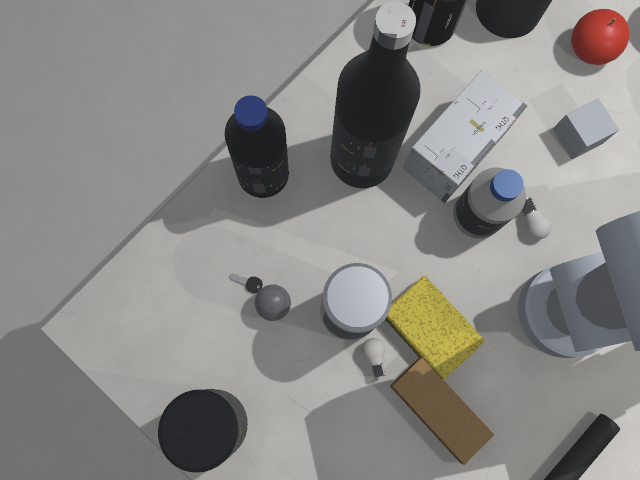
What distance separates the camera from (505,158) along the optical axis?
0.788 m

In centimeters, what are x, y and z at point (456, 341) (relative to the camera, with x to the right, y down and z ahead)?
(14.7, 11.0, 71.5)

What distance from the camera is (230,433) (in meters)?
0.607

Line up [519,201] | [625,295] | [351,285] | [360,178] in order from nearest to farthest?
[625,295]
[351,285]
[519,201]
[360,178]

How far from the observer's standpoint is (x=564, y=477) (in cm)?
68.6

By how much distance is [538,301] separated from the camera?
71.6 centimetres

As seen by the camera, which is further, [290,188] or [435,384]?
[290,188]

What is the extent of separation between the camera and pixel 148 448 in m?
1.308

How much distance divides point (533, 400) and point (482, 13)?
0.463 m

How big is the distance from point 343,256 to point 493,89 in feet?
0.816

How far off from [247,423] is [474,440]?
24.0cm

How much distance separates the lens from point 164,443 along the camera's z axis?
604 mm

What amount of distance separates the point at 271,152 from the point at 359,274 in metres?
0.146

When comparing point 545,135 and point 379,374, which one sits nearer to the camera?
point 379,374

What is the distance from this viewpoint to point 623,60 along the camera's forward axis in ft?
2.689

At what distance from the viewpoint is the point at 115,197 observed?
1.419 m

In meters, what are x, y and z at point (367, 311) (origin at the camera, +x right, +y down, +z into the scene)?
(0.045, 0.067, 0.622)
